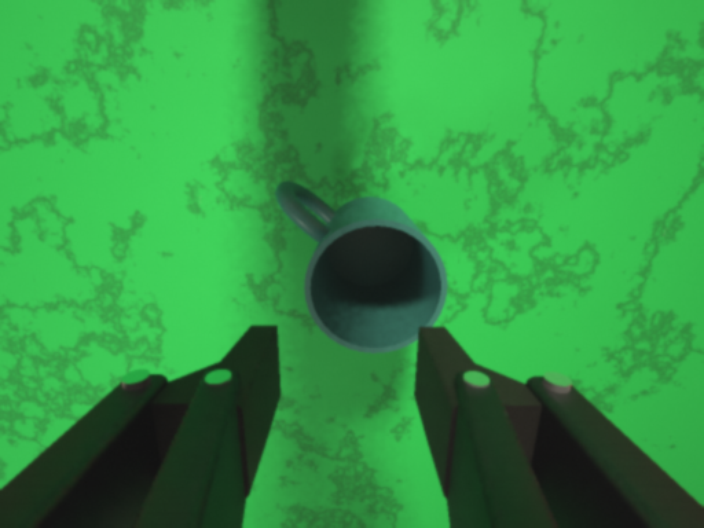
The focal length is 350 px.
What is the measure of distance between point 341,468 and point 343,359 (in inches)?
4.56

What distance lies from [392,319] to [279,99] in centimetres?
16.3

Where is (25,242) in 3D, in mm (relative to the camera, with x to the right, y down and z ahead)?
(-249, -16, 266)

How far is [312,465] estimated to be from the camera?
0.325 meters

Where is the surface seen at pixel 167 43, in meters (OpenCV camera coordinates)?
(-0.119, -0.142, 0.225)

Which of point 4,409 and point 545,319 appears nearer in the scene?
point 545,319

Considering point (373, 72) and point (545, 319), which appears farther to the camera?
point (545, 319)

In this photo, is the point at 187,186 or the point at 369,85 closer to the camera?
the point at 369,85

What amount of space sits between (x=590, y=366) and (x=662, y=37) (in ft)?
0.783

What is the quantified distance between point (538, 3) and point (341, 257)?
20.4cm

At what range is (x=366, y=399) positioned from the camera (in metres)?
0.303

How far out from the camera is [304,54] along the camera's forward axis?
0.226 meters

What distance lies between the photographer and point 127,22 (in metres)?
0.222

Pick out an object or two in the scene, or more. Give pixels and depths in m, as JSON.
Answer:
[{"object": "mug", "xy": [366, 271], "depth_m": 0.264}]

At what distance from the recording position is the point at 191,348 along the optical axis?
0.291 m

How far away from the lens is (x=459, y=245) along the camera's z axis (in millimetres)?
262

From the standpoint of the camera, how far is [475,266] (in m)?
0.266

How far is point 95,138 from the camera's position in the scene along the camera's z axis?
9.56 inches
